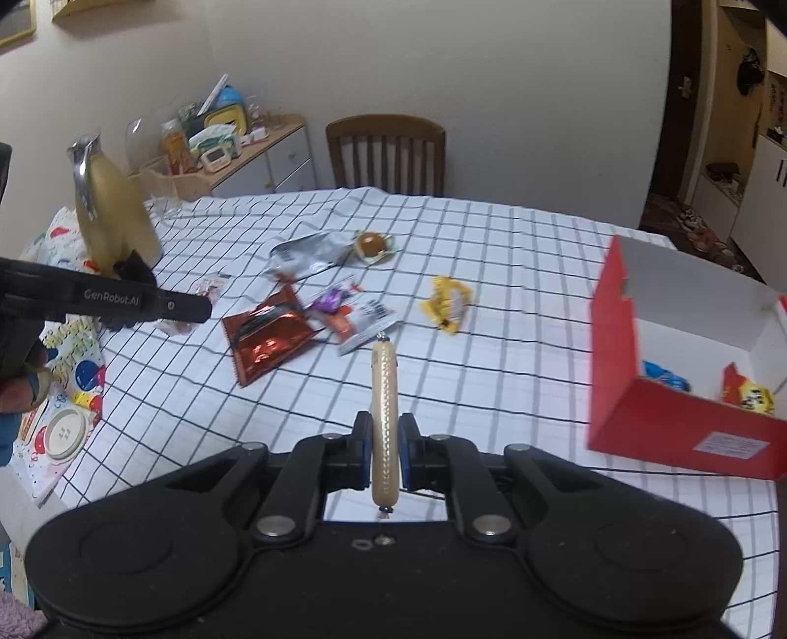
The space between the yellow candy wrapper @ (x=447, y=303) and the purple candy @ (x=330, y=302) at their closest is 4 inches.
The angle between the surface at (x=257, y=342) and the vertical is 43°.
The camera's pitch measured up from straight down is 46°.
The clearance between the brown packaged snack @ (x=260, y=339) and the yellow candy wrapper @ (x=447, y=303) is 5 inches.
